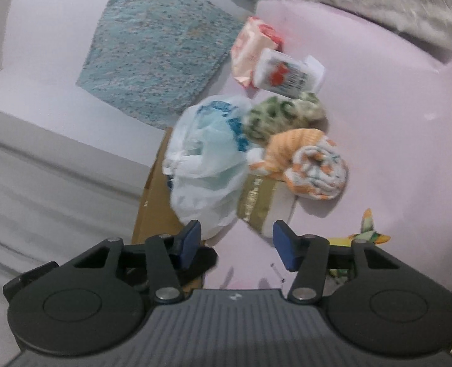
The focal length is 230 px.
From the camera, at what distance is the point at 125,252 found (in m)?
0.086

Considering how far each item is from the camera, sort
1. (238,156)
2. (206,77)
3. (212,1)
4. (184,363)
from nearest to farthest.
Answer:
1. (184,363)
2. (238,156)
3. (212,1)
4. (206,77)

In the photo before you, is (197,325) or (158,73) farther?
(158,73)

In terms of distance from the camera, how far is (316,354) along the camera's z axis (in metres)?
0.036

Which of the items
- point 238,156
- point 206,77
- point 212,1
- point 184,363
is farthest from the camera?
point 206,77

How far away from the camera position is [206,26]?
1515 millimetres

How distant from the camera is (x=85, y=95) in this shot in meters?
1.760

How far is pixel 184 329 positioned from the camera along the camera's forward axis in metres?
0.046

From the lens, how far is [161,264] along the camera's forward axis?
2.98 inches

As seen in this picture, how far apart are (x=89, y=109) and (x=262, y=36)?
6.783 ft

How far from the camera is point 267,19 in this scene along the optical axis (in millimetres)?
479

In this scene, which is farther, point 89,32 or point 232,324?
point 89,32

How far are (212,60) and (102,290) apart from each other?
1.943m

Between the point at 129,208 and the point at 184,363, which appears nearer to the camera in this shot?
the point at 184,363

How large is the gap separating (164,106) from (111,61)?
0.638 metres

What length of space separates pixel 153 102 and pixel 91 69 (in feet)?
2.229

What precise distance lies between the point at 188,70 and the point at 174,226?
1.686 meters

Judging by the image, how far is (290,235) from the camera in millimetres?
105

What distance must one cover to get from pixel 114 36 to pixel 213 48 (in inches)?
32.87

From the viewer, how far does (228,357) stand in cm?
3.8

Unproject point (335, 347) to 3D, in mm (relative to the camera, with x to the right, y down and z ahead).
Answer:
(23, 36, 37)

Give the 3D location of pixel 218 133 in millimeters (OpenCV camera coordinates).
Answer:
(-11, -67, 312)

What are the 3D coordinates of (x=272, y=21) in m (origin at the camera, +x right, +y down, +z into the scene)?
(0.105, -0.377, 0.440)
